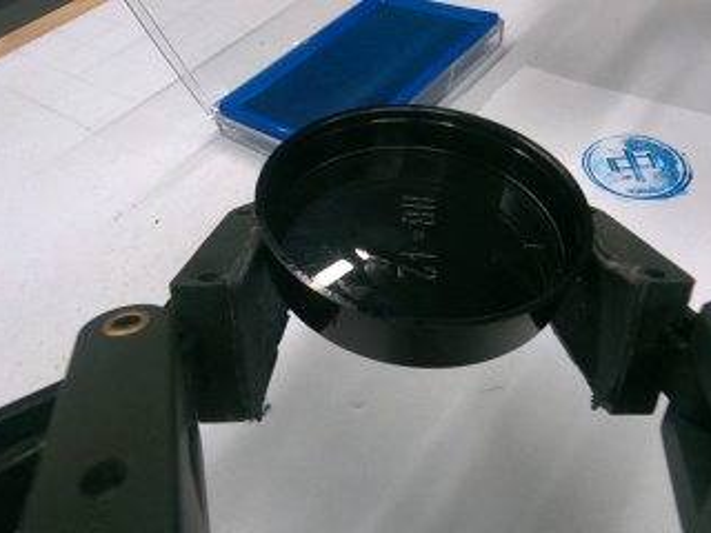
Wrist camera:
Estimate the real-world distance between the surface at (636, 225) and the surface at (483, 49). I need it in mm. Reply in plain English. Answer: The vector from the surface at (636, 225) to the surface at (483, 49) has a length of 133 millimeters.
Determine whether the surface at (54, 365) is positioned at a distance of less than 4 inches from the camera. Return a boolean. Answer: False
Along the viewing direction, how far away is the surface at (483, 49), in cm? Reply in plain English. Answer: The range from the camera to the surface at (483, 49) is 25.2 centimeters.
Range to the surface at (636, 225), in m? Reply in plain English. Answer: The distance between the lens and the surface at (636, 225) is 0.172 meters.
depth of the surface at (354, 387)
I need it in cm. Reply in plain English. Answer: Looking through the camera, the surface at (354, 387) is about 15.6 centimeters away.
